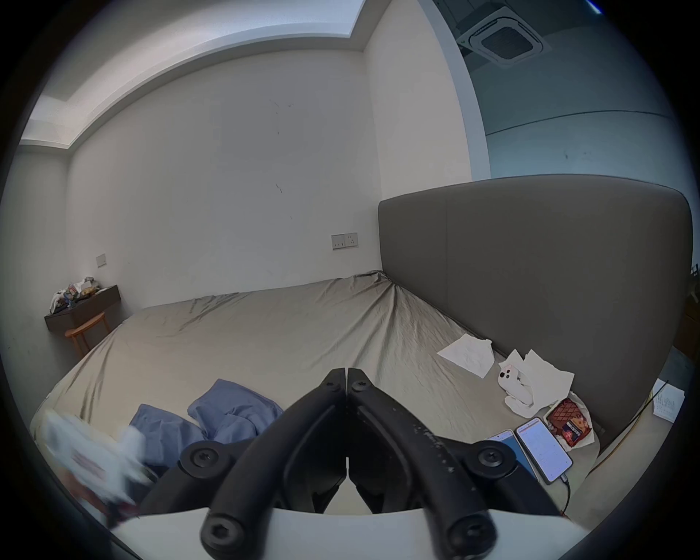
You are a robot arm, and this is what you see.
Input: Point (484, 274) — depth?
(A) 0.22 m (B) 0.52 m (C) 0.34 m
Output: B
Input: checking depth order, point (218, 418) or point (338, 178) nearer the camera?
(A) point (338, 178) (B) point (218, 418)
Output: B
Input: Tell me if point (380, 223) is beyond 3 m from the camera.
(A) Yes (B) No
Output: B
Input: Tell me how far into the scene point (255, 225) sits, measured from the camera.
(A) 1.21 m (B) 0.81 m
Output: A
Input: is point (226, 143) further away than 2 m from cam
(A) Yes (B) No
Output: B
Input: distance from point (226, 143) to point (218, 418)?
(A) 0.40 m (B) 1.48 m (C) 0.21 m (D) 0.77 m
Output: B
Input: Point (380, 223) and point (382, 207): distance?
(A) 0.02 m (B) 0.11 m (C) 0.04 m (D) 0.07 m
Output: B
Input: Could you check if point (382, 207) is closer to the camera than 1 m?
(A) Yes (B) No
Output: B
